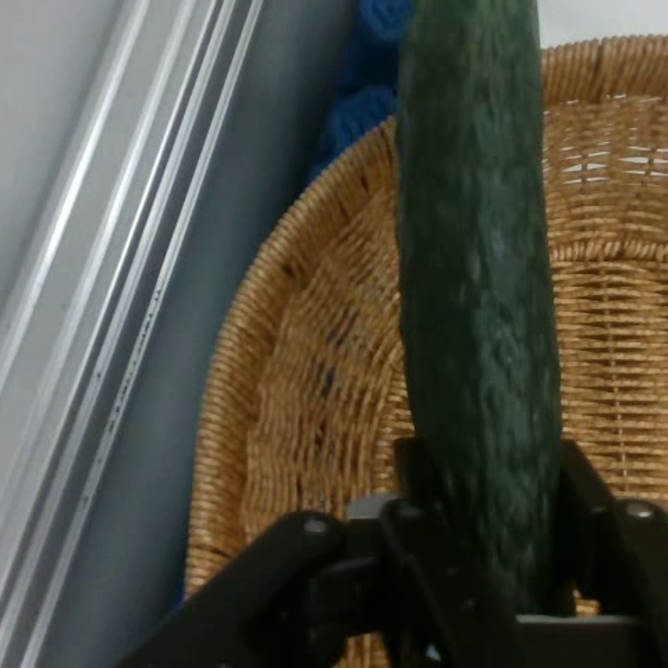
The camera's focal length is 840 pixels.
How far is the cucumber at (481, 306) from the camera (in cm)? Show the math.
Actual size ≈ 2.7 cm
Endpoints: (400, 310), (553, 303)
Size in the image = √((553 - 400)² + (310 - 303)²) = 153 px
Depth = focal length × actual size / size in the image = 840 × 2.7 / 153 = 14.8 cm
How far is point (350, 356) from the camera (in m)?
0.302
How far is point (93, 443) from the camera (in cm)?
42.7
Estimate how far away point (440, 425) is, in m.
0.146
